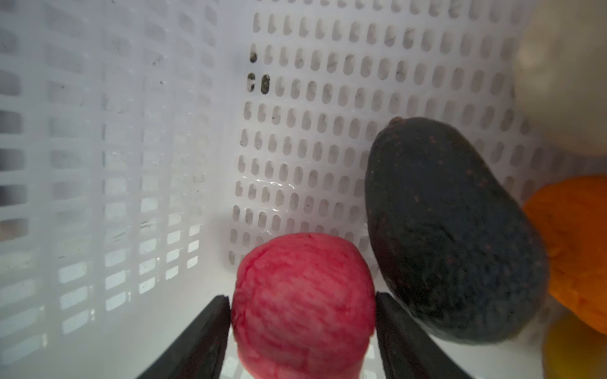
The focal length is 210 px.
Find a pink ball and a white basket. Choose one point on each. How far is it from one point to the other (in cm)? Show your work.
Pink ball: pixel (303, 304), depth ≈ 8.2 cm
White basket: pixel (132, 163), depth ≈ 9.6 cm
Offset across the image ≈ 9.3 cm
Depth offset = 9.6 − 8.2 = 1.4 cm
Distance = √(offset across the image² + depth offset²) = √(9.3² + 1.4²) = 9.4 cm
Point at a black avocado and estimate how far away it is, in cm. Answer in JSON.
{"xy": [453, 237], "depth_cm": 7.4}
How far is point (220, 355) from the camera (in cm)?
8.5
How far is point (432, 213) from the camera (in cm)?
7.6
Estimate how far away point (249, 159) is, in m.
0.144
